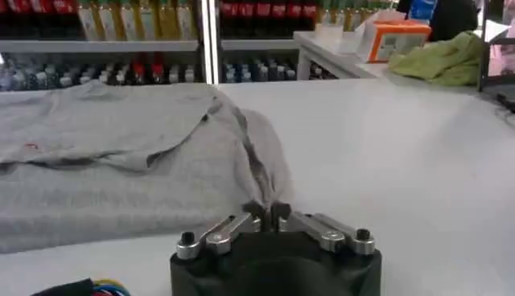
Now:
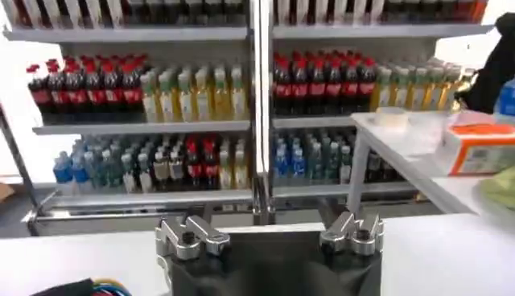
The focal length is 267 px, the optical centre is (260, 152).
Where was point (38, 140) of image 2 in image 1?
out of view
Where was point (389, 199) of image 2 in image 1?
hidden
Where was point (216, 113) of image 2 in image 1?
[161, 32]
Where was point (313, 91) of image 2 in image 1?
[259, 11]
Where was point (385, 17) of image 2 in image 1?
out of view
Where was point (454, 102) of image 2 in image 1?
hidden
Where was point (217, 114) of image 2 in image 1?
[163, 33]
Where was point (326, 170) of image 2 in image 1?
hidden
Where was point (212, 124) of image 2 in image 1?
[158, 43]
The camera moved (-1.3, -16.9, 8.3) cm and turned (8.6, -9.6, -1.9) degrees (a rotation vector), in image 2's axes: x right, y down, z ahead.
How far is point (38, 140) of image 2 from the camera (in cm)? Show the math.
Same point in image 1: out of view, so can't triangulate
Depth by eye ≈ 179.8 cm
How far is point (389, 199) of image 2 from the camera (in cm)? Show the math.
Same point in image 1: hidden, so can't triangulate
Depth by eye ≈ 127.7 cm
